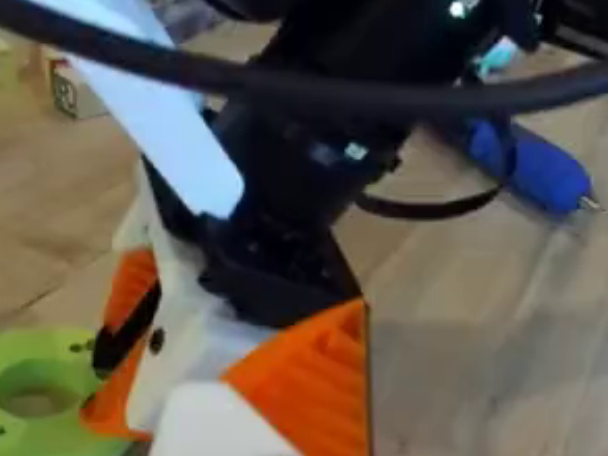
farther-by pixel (88, 96) vs pixel (268, 359) - 42.5 cm
more distant: pixel (233, 36) or pixel (295, 446) - Pixel (233, 36)
true distance pixel (355, 191) to pixel (59, 316) - 21.9 cm
nearest pick (pixel (596, 425), pixel (355, 191)) - Pixel (355, 191)
depth to pixel (59, 316) - 41.0 cm
pixel (88, 96) ↔ pixel (295, 446) distance - 49.7 cm
d(pixel (596, 425), pixel (233, 36)) - 55.1 cm
